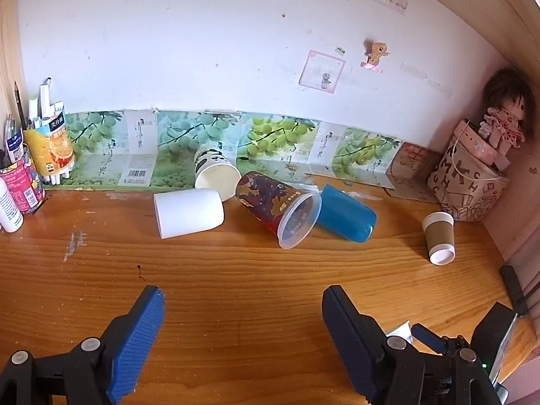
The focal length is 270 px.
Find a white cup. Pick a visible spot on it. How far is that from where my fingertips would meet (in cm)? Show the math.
Where the fingertips would meet: pixel (240, 289), depth ≈ 13.1 cm
White cup: pixel (192, 210), depth ≈ 35.5 cm
Ahead = object depth − fingertip depth = 35.5 − 13.1 = 22.4 cm
Right of the fingertips ≈ -6.4 cm
Down from the fingertips ≈ -4.7 cm
Total distance = √(ahead² + right² + down²) = √(22.4² + (-6.4)² + (-4.7)²) = 23.8 cm
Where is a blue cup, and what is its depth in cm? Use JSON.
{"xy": [345, 217], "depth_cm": 39.5}
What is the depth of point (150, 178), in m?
0.458
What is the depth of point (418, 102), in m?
0.445
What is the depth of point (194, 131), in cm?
48.0
